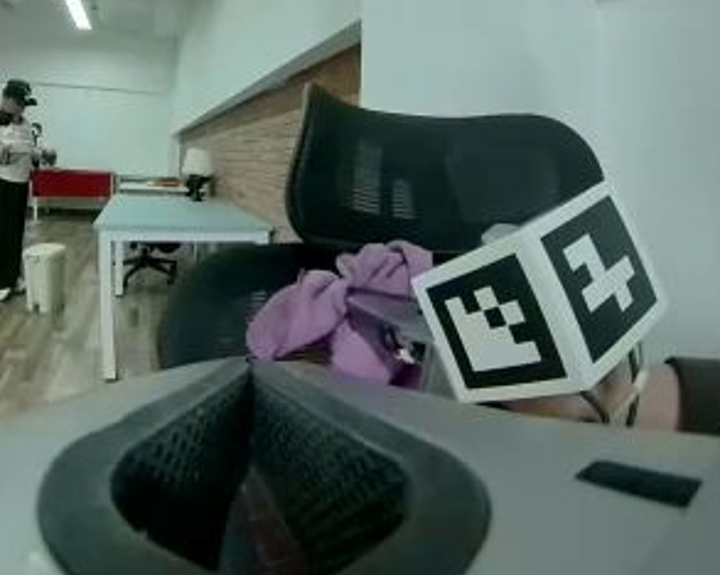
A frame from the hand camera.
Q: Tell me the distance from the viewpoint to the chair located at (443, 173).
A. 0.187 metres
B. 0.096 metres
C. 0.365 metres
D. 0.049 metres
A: C. 0.365 metres
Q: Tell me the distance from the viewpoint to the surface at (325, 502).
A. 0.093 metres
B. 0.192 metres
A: A. 0.093 metres
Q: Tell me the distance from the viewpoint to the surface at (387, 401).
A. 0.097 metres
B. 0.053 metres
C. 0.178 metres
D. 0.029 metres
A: A. 0.097 metres
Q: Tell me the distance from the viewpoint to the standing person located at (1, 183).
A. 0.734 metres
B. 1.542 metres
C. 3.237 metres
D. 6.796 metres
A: B. 1.542 metres
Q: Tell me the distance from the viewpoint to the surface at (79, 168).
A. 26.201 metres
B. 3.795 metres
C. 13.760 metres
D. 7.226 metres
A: B. 3.795 metres
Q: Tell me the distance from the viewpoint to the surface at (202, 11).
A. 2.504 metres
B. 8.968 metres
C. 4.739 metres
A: A. 2.504 metres
